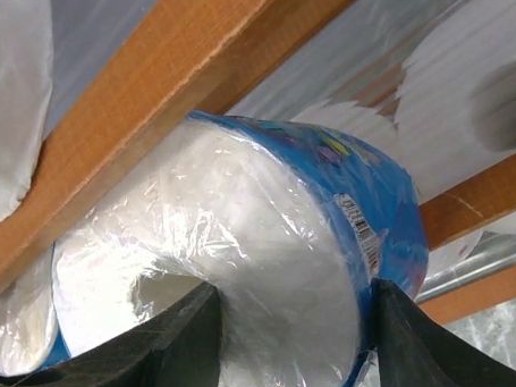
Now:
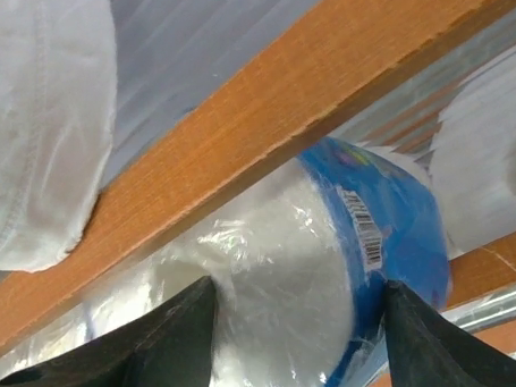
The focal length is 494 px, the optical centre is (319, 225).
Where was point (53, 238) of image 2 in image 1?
[3, 185]
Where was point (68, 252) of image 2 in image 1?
[20, 200]
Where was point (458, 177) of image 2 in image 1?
[423, 127]
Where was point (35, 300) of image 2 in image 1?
out of view
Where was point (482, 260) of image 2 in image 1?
[445, 205]
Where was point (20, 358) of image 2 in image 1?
out of view
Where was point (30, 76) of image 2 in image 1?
out of view
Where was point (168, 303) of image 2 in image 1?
on the gripper
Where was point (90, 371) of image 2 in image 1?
on the gripper
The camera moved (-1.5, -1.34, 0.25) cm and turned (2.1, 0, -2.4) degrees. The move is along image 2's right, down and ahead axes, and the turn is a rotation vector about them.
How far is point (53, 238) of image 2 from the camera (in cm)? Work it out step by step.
Same point in image 1: (3, 185)
Lens distortion: small
Corrected for the turn = (3, 185) rotated by (-2.1, 0, 2.4) degrees = (5, 190)
Disparity in x = 5 − 53 = -48 px
Pixels from centre = 5 − 319 = -314 px
Depth = (focal length × move right − pixels from centre × move ahead) ÷ disparity = (494 × (-1.5) − (-314) × 0.25) ÷ (-48) = (-741 − (-78.5)) ÷ (-48) = -662.5 ÷ (-48) = 13.8 cm
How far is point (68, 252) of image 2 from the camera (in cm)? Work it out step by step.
Same point in image 1: (20, 200)
Lens distortion: small
Corrected for the turn = (20, 200) rotated by (-2.1, 0, 2.4) degrees = (21, 206)
Disparity in x = 21 − 68 = -47 px
Pixels from centre = 21 − 319 = -298 px
Depth = (focal length × move right − pixels from centre × move ahead) ÷ disparity = (494 × (-1.5) − (-298) × 0.25) ÷ (-47) = (-741 − (-74.5)) ÷ (-47) = -666.5 ÷ (-47) = 14.2 cm
